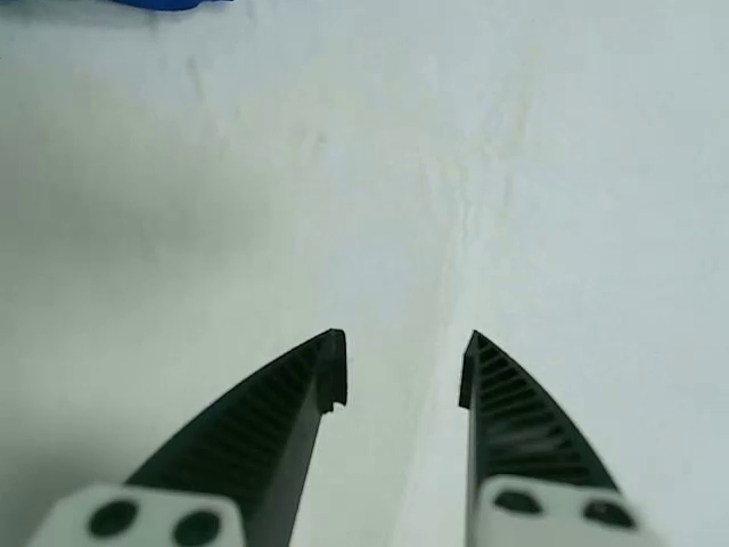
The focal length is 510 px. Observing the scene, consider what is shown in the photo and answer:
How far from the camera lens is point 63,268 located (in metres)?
0.199

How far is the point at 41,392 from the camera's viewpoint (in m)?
0.195

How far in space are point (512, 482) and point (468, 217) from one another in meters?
0.169

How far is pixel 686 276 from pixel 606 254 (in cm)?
4.7

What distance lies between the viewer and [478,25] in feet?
0.797

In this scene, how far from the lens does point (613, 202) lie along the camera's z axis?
0.253 m

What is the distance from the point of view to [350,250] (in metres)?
0.223

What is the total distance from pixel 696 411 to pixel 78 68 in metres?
0.321

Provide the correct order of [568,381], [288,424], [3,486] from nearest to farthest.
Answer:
[288,424] < [3,486] < [568,381]

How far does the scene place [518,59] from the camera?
0.246m

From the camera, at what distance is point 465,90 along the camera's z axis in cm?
24.0

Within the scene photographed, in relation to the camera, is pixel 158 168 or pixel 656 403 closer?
pixel 158 168

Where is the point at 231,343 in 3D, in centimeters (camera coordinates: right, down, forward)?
(-5.9, 2.8, 21.0)

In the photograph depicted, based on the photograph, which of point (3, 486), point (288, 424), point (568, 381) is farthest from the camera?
point (568, 381)

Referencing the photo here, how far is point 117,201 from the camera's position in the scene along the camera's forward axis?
0.671 ft

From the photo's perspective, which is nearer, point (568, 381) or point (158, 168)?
point (158, 168)

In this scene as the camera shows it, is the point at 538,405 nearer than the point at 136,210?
Yes

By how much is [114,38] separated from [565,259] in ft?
0.717

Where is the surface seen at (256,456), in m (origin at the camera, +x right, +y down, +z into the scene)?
(-0.021, 0.032, 0.089)

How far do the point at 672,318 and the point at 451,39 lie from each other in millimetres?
174

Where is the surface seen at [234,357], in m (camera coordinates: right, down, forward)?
(-0.058, 0.034, 0.210)

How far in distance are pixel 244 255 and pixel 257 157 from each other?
1.65 inches

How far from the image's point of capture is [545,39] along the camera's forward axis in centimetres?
25.0
